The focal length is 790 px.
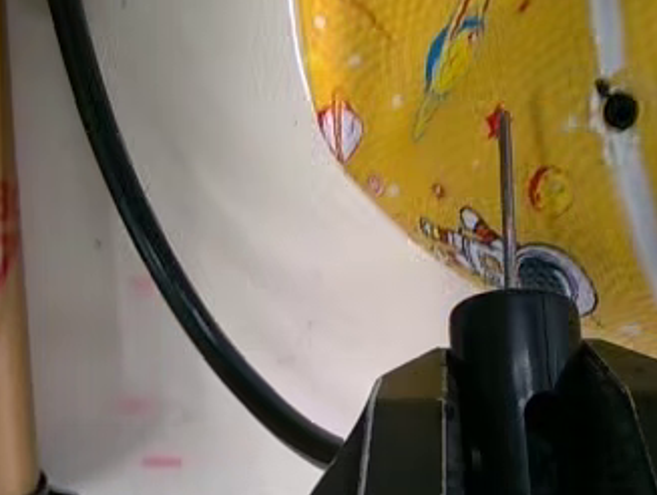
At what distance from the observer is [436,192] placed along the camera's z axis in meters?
0.156

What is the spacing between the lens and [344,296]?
0.218m

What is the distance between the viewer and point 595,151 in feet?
0.412

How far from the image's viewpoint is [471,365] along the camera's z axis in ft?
0.310

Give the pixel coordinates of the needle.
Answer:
[509, 220]

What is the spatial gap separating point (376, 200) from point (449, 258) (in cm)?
2.0

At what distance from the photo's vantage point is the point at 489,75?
14.4 cm

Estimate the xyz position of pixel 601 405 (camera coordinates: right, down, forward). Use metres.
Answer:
(0.030, 0.017, 0.082)

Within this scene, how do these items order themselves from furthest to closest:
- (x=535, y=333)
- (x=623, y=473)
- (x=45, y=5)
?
1. (x=45, y=5)
2. (x=535, y=333)
3. (x=623, y=473)

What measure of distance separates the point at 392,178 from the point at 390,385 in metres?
0.083

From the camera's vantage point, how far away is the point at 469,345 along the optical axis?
0.314ft

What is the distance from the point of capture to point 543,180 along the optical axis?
13.5 centimetres

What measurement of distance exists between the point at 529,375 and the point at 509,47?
7.2cm

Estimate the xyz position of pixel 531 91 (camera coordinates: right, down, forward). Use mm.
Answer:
(35, -27, 136)

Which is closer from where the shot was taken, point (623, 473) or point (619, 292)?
point (623, 473)

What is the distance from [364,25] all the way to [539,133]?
0.148ft

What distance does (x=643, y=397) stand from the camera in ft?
0.249

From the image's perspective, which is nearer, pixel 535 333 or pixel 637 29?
pixel 535 333
